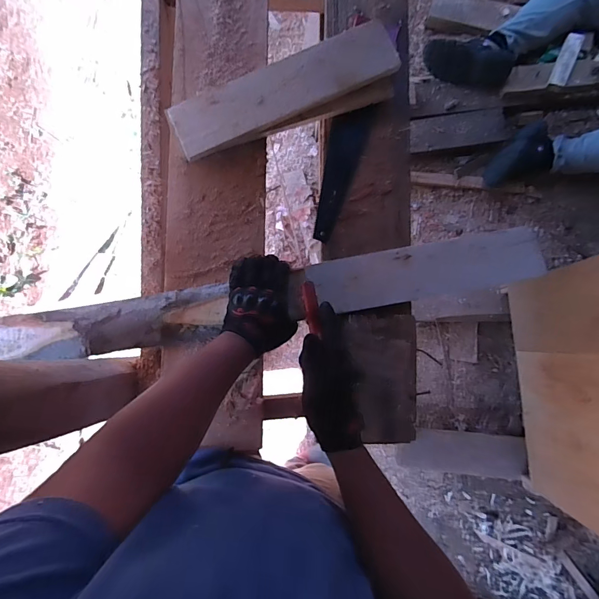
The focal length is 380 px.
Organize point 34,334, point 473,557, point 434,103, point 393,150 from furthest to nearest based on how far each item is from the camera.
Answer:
1. point 434,103
2. point 473,557
3. point 393,150
4. point 34,334

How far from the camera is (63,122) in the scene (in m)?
2.031

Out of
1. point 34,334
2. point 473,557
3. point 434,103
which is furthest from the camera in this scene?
point 434,103

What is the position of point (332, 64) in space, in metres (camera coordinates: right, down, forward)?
(0.054, -0.385, 0.616)

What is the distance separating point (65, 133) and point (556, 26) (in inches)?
88.73

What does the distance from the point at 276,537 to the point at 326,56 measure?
2.211ft

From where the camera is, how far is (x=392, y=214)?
656mm

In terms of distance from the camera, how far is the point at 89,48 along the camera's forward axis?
2.092 m

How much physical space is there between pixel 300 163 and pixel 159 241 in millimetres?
833

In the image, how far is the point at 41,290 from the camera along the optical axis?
1874 mm

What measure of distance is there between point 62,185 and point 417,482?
2.196 m

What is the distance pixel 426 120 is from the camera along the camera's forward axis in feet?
4.285

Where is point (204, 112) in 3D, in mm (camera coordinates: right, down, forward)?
(-157, -308, 619)

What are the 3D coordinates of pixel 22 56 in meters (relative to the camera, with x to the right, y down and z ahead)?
(-1.501, -1.316, 2.037)

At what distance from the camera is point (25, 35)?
2.084 metres

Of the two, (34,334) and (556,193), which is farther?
(556,193)

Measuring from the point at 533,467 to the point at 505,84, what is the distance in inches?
48.96

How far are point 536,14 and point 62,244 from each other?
2.231 m

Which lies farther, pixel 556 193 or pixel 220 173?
pixel 556 193

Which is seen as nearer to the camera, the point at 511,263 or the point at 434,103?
the point at 511,263

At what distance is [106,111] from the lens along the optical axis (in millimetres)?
2034

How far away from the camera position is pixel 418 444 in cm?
122.5

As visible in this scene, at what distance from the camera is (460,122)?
4.252 ft
